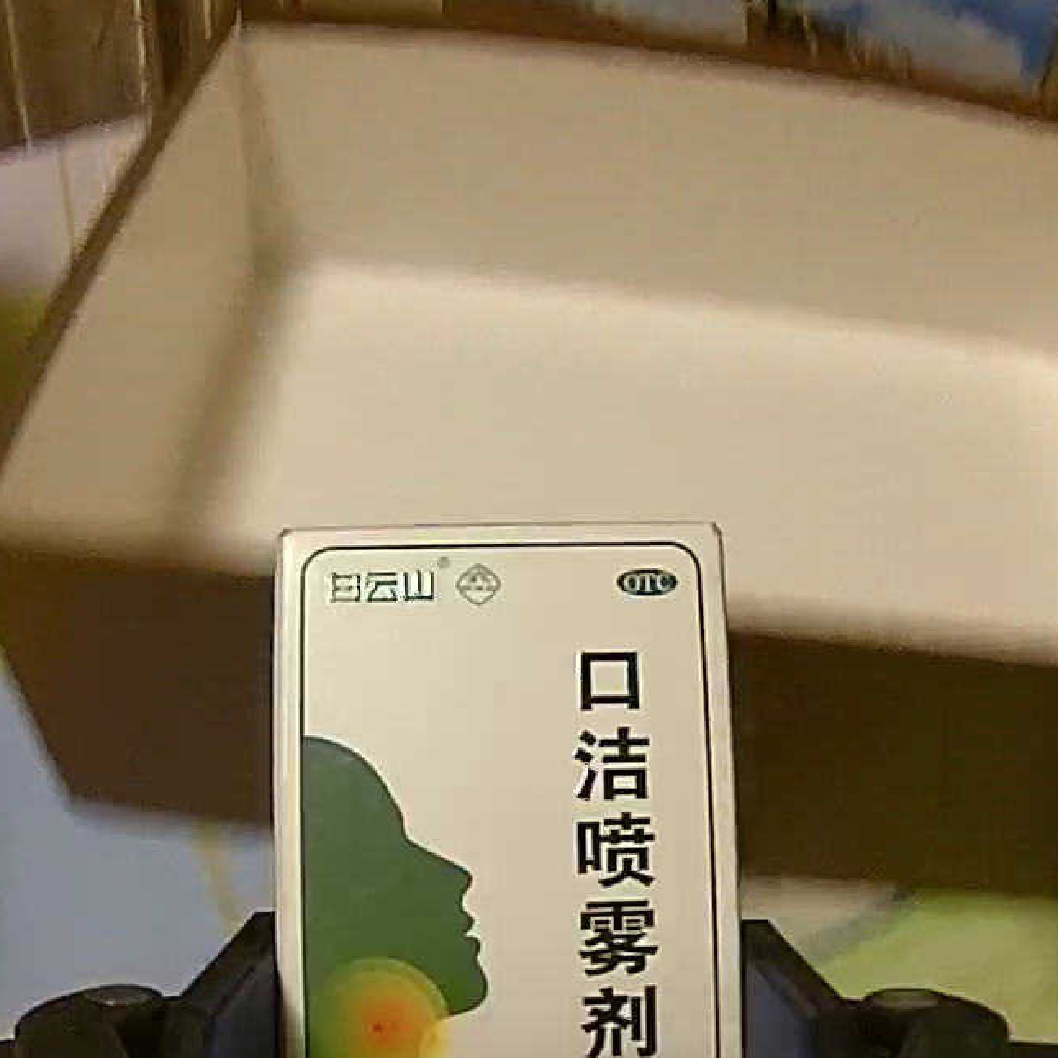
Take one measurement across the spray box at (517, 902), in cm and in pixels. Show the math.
Real size: about 5.2 cm
Edge pixels: (281, 911), (736, 895)
Size in the image = sqrt((736 - 281)^2 + (911 - 895)^2) = 455 px
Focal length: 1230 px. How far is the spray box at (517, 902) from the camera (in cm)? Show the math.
Depth = focal length * real size / size in the image = 1230 * 5.2 / 455 = 14.1 cm
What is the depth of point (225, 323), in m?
0.415
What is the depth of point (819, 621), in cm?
22.0
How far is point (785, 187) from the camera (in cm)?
40.5
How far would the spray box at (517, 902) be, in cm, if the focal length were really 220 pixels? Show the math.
Depth = focal length * real size / size in the image = 220 * 5.2 / 455 = 2.5 cm
